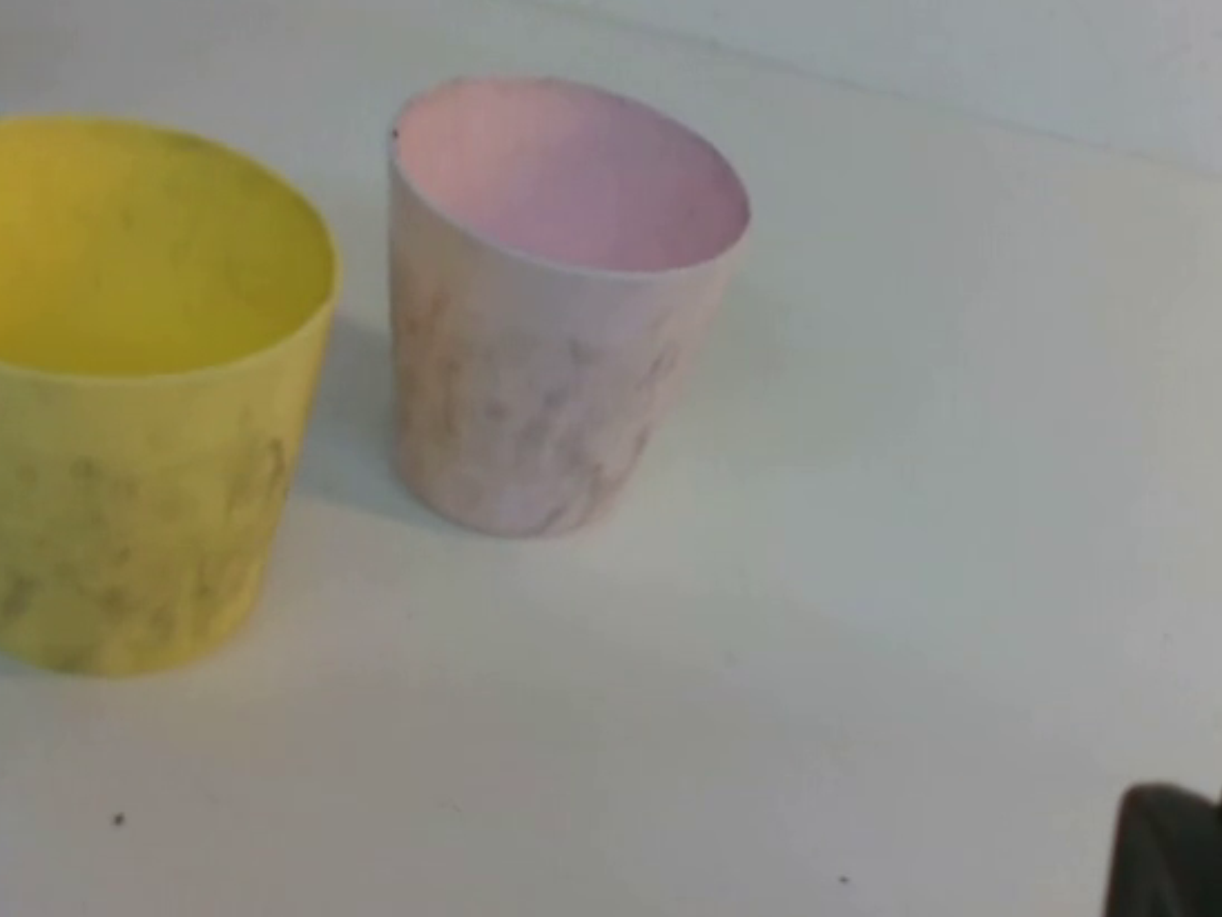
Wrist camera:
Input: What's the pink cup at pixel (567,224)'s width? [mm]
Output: 70 millimeters
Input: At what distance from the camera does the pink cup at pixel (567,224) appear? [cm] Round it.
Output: 33 centimeters
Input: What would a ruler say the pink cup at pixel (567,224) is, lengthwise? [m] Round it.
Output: 0.10 meters
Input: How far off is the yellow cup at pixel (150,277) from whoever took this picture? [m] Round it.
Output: 0.27 meters
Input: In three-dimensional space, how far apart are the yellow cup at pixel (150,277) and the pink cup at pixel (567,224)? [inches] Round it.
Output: 4 inches
